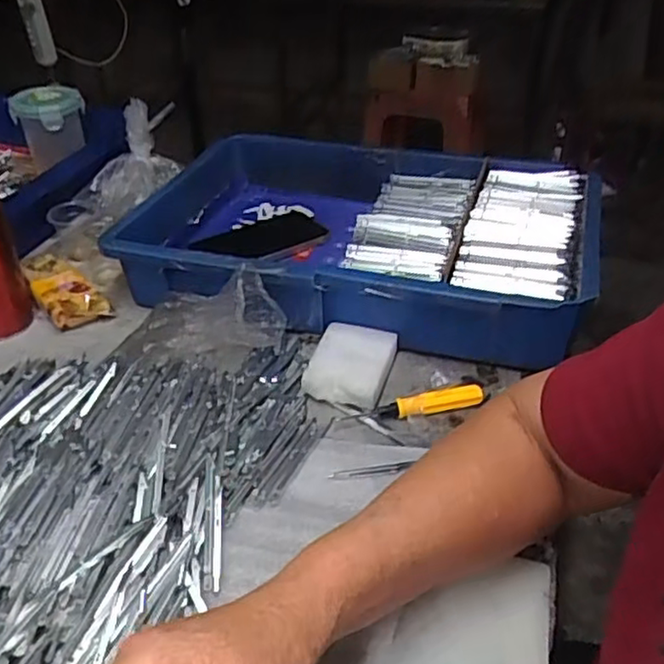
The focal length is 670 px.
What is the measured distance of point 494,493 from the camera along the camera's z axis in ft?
1.129

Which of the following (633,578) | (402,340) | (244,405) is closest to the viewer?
(633,578)

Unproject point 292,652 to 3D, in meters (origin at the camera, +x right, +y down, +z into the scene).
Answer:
(-0.015, 0.123, 0.258)

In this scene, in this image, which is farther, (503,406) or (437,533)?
(503,406)

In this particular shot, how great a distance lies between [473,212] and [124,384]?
33.7cm

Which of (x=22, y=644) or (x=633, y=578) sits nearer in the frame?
(x=633, y=578)

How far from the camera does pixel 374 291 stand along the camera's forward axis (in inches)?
20.92

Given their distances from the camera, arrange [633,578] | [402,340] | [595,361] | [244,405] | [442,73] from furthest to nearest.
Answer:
1. [442,73]
2. [402,340]
3. [244,405]
4. [595,361]
5. [633,578]

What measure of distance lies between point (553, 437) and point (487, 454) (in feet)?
0.113

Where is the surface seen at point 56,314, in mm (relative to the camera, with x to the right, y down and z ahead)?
(-246, -15, 602)

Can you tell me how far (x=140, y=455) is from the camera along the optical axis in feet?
1.492

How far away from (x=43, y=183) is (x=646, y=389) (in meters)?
0.631

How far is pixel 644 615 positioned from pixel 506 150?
1.630 meters

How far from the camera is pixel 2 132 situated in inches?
35.19

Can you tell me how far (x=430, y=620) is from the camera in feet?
1.210

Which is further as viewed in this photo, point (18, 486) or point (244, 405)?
point (244, 405)

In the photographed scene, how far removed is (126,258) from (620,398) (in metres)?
0.435

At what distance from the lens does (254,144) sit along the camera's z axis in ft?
2.509

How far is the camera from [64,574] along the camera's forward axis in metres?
0.381

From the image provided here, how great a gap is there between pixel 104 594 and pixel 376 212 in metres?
0.421

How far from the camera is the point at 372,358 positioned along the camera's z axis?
0.539m

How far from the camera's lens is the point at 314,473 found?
18.50 inches

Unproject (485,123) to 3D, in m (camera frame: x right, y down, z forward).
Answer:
(0.372, -0.506, 1.637)
